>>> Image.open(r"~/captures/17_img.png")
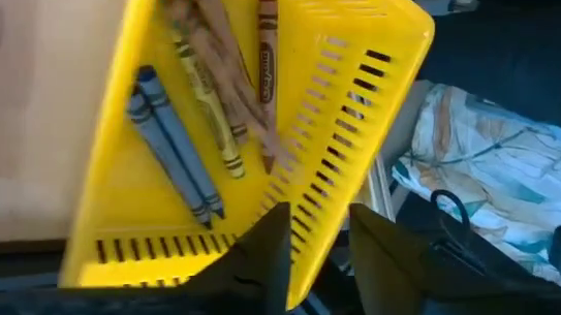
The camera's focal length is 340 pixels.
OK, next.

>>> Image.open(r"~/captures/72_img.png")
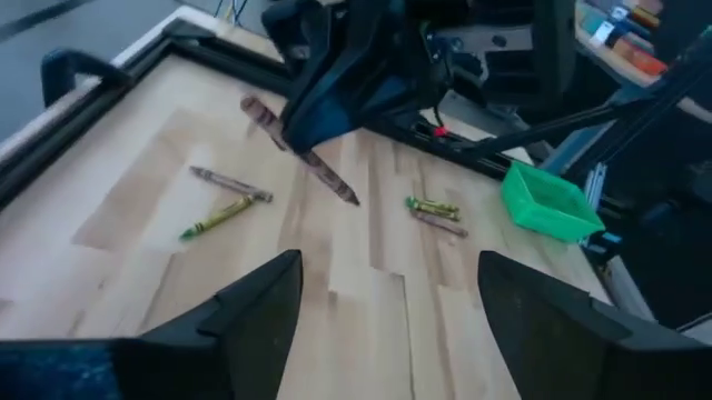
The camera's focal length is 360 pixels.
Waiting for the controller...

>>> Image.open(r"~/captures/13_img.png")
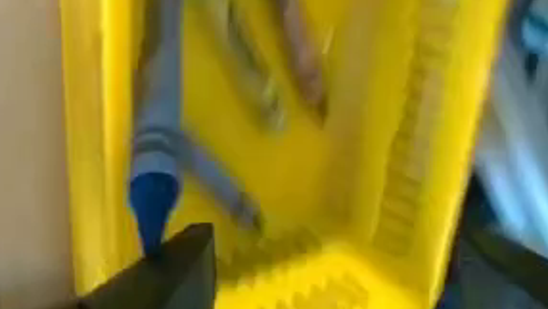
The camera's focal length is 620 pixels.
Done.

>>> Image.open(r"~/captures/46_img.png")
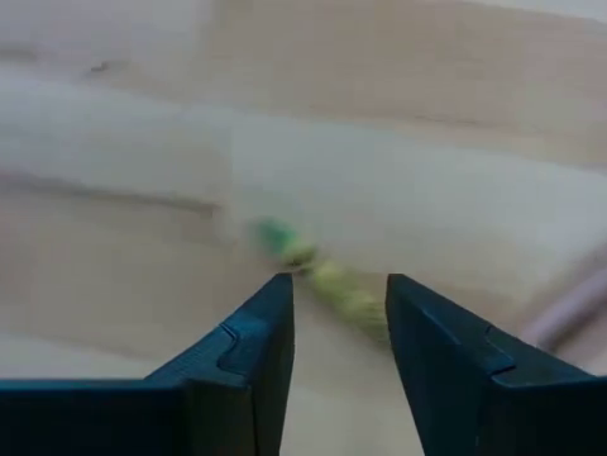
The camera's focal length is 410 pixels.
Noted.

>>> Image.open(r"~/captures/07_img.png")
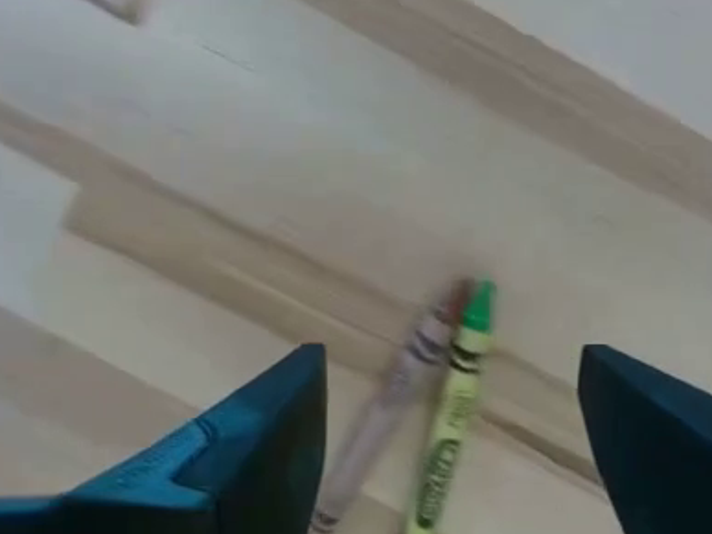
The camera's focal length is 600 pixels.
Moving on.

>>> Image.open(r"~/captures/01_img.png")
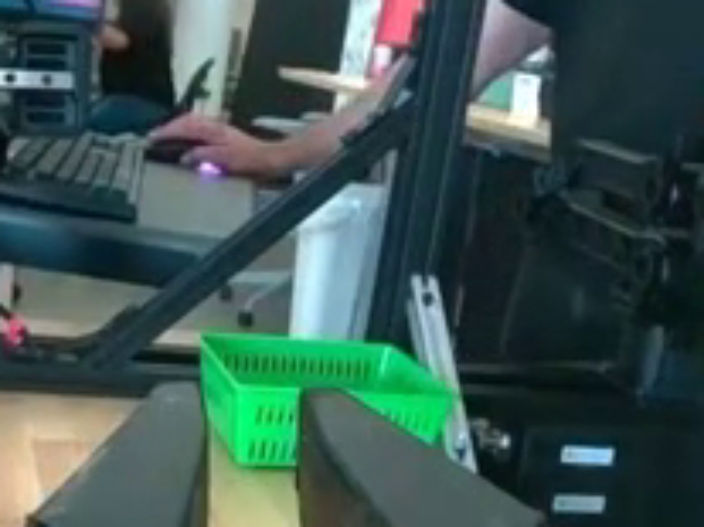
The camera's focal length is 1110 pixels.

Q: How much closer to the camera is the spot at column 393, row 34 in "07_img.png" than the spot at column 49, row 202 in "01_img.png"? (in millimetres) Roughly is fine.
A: 915 millimeters.
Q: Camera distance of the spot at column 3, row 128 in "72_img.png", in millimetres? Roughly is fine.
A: 1277 millimeters.
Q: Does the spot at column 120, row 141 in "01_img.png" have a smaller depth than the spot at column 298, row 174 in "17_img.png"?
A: No.
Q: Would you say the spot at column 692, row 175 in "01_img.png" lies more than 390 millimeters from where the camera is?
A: Yes.
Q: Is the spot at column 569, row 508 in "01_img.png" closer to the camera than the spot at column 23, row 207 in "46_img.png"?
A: No.
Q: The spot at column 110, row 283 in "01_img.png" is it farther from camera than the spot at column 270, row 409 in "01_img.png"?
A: Yes.
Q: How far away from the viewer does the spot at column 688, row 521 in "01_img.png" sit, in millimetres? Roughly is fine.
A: 975 millimeters.
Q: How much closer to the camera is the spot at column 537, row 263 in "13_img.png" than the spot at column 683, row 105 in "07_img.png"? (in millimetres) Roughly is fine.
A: 51 millimeters.
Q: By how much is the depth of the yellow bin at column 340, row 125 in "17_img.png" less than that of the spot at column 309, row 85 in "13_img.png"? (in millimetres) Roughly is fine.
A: 39 millimeters.
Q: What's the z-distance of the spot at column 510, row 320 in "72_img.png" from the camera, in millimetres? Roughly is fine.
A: 88 millimeters.
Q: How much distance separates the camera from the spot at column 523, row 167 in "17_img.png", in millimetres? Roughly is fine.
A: 1319 millimeters.
